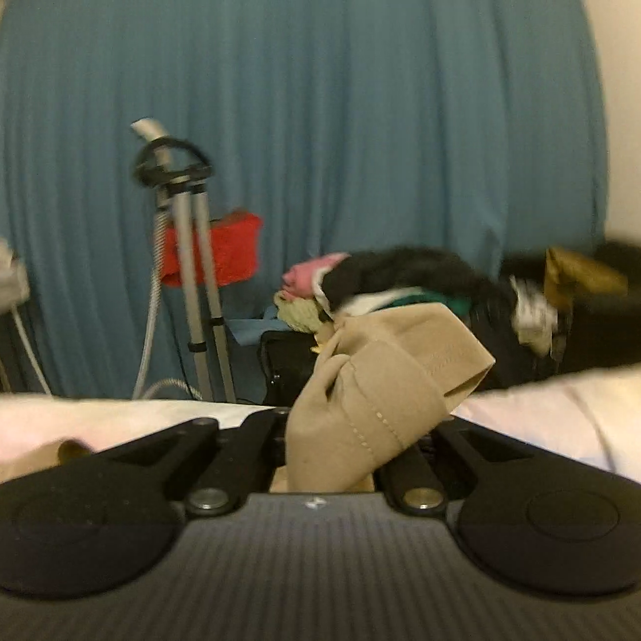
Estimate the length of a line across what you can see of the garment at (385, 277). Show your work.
Actual size ≈ 45.2 cm
Opposite edges: (321, 283), (475, 271)
Size in the image = √((475 − 321)² + (283 − 271)²) = 154 px
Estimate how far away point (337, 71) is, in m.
1.21
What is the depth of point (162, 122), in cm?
125.8
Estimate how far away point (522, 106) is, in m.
1.21
